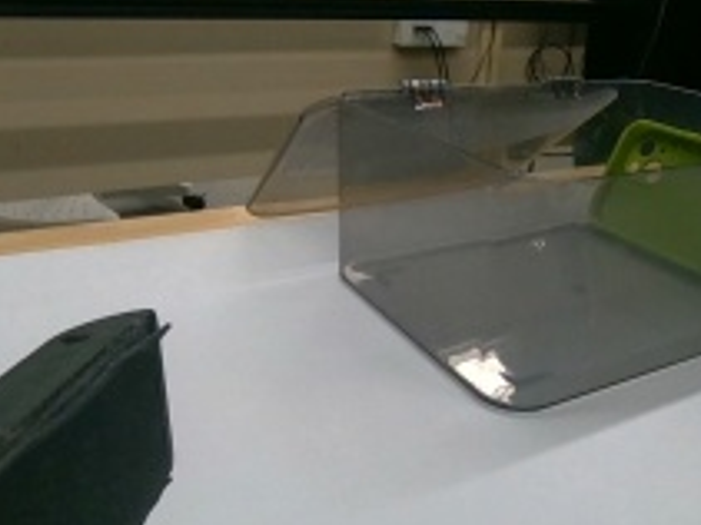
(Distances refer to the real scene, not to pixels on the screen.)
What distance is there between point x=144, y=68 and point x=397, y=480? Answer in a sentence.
The estimated distance from point x=397, y=480 to point x=144, y=68 is 128.7 cm.

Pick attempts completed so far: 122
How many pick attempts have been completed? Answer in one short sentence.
So far, 122 pick attempts have been completed.

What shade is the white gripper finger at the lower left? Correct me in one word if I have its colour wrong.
Black

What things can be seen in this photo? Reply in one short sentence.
There is a see-through grey plastic box with its lid open, a green phone-case-like object, a dark gripper finger, a white tabletop and some cables in the background.

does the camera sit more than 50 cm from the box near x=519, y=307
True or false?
false

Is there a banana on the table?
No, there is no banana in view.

